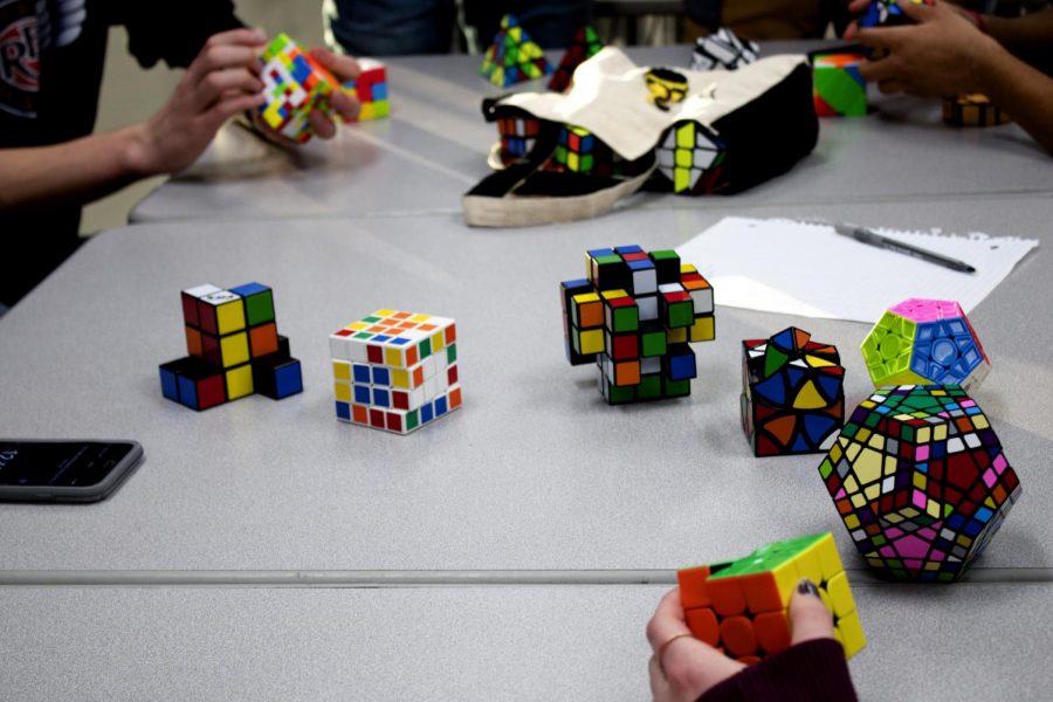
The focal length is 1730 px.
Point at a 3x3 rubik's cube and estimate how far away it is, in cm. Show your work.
Pixel: (764, 597)
Edges: (685, 611), (848, 587)
Size in the image = √((848 - 685)² + (611 - 587)²) = 165 px
Real size ≈ 7.3 cm
Distance = focal length · real size / size in the image = 1730 · 7.3 / 165 = 76.5 cm
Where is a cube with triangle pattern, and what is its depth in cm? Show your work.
Pixel: (791, 393)
Edges: (787, 328), (793, 453)
Size in the image = √((793 - 787)² + (453 - 328)²) = 125 px
Real size ≈ 6.8 cm
Distance = focal length · real size / size in the image = 1730 · 6.8 / 125 = 94.1 cm
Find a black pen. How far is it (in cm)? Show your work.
Pixel: (901, 247)
Edges: (833, 226), (975, 270)
Size in the image = √((975 - 833)² + (270 - 226)²) = 149 px
Real size ≈ 10.3 cm
Distance = focal length · real size / size in the image = 1730 · 10.3 / 149 = 119.6 cm
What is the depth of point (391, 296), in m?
1.174
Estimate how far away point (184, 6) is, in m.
1.733
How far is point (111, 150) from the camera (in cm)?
145.4
